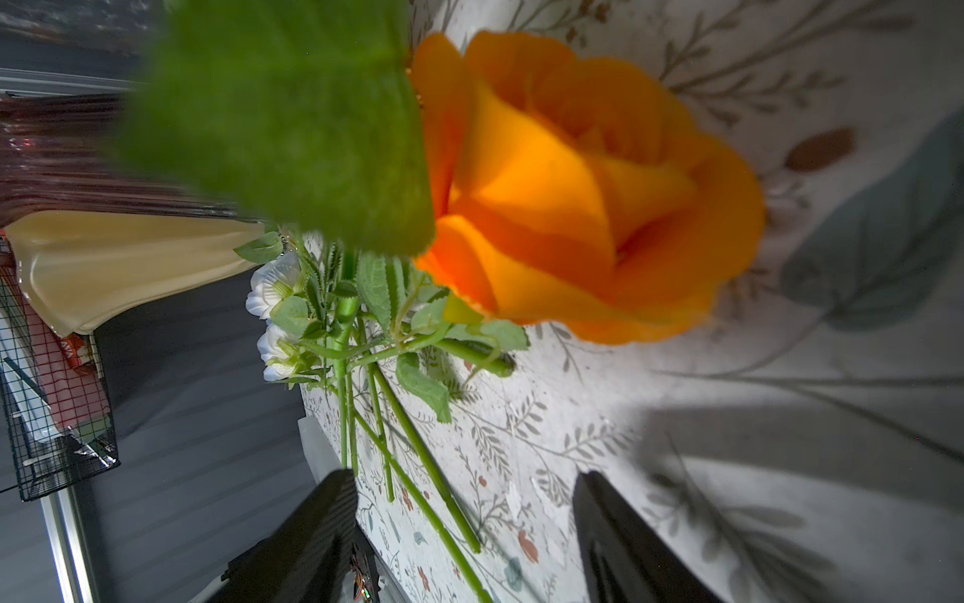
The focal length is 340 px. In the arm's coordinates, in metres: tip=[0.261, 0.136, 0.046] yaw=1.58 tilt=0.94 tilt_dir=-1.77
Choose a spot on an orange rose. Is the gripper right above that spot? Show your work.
Orange rose: pixel (550, 183)
Spot straight below the gripper: (565, 428)
Gap right in the image ≈ 0.027 m, after correcting for the viewing angle (in raw pixels, the point is left of the landing spot)
Gap up in the image ≈ 0.077 m
Image right, in the arm's axes = (cos(yaw), sin(yaw)) = (cos(1.58), sin(1.58)) = (-0.009, 1.000)
Image up, in the arm's axes = (-sin(yaw), cos(yaw)) = (-1.000, -0.009)
Move = gap right × image right + gap up × image up = 0.027 × (-0.009, 1.000) + 0.077 × (-1.000, -0.009) = (-0.077, 0.026) m
Target = tip + move = (0.261, 0.136) + (-0.077, 0.026) = (0.184, 0.162) m
Length of the move = √((-0.077)² + 0.026²) = 0.081 m
Lined up (within 0.02 m)? 0.081 ≥ 0.02, so no
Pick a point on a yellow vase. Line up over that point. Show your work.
Yellow vase: pixel (98, 262)
Spot straight below the gripper: (565, 428)
Gap right in the image ≈ -0.407 m
Gap up in the image ≈ 0.007 m
Image right, in the arm's axes = (cos(yaw), sin(yaw)) = (cos(1.58), sin(1.58)) = (-0.009, 1.000)
Image up, in the arm's axes = (-sin(yaw), cos(yaw)) = (-1.000, -0.009)
Move = gap right × image right + gap up × image up = -0.407 × (-0.009, 1.000) + 0.007 × (-1.000, -0.009) = (-0.003, -0.407) m
Target = tip + move = (0.261, 0.136) + (-0.003, -0.407) = (0.258, -0.271) m
Length of the move = √((-0.003)² + (-0.407)²) = 0.407 m
Lined up to begin with (within 0.02 m)? 0.407 ≥ 0.02, so no
